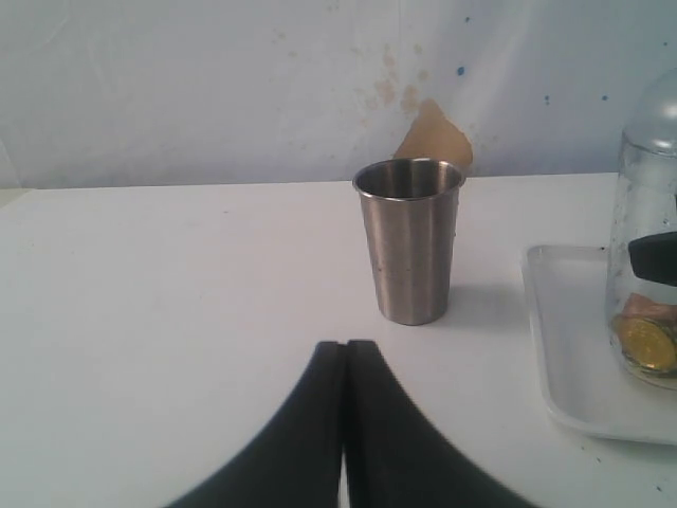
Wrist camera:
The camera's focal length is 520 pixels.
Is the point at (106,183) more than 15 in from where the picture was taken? Yes.
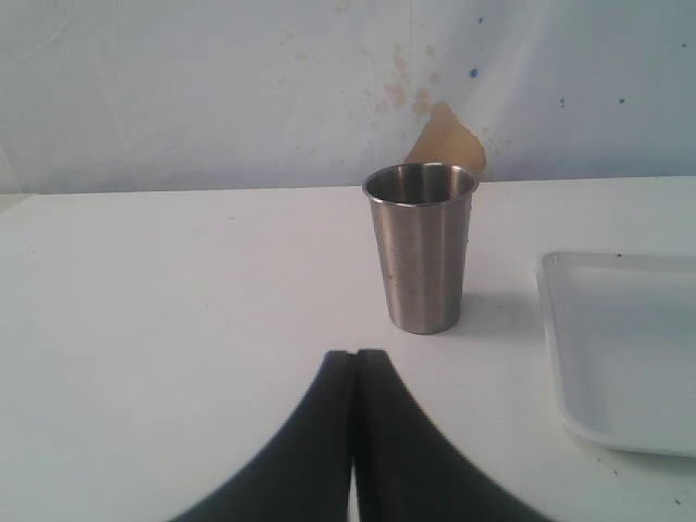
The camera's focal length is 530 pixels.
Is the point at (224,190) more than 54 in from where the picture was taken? No.
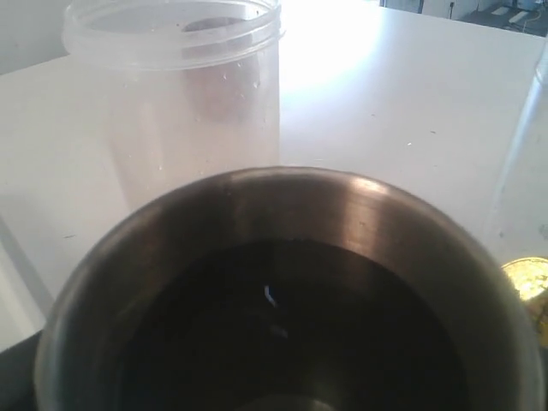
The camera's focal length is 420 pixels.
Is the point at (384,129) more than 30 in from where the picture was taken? No.
